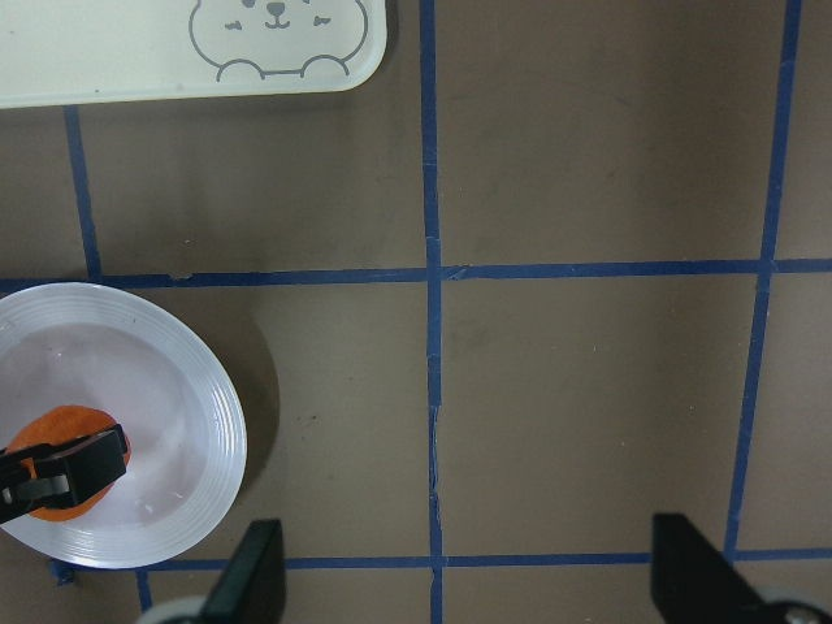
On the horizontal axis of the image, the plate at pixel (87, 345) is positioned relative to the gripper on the left.
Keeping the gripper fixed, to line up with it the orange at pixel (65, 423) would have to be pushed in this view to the right.
